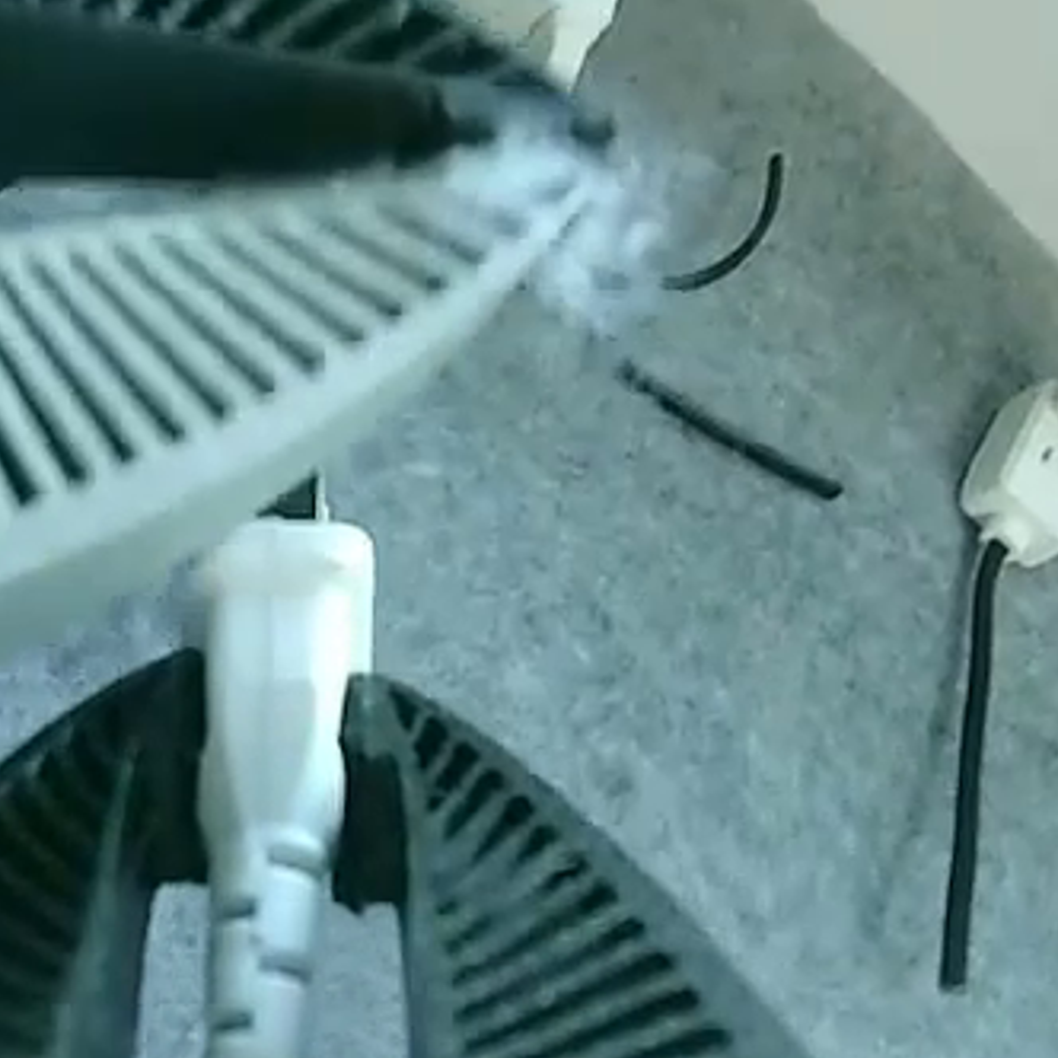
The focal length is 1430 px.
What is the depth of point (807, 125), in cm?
48.0
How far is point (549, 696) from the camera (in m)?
0.313
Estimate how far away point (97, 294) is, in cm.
9.3
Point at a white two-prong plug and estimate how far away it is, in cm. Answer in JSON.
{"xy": [269, 651], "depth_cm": 11.7}
